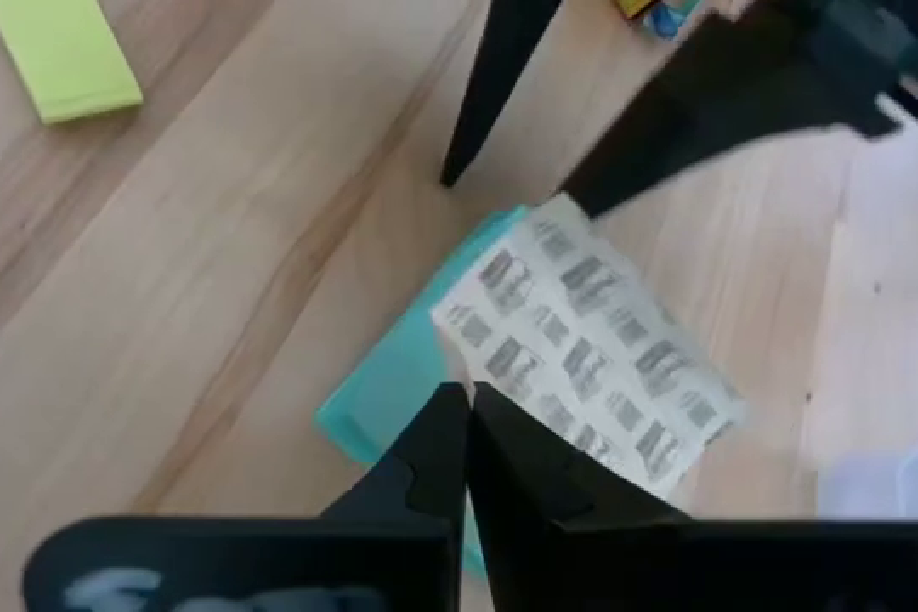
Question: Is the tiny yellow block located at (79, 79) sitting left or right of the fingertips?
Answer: Left.

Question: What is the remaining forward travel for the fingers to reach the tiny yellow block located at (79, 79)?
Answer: 25 millimeters.

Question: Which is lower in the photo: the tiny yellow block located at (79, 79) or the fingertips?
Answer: The fingertips.

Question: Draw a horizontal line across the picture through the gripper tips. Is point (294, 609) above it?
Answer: No.

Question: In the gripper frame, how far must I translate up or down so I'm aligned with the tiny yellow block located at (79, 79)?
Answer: 61 millimeters up.

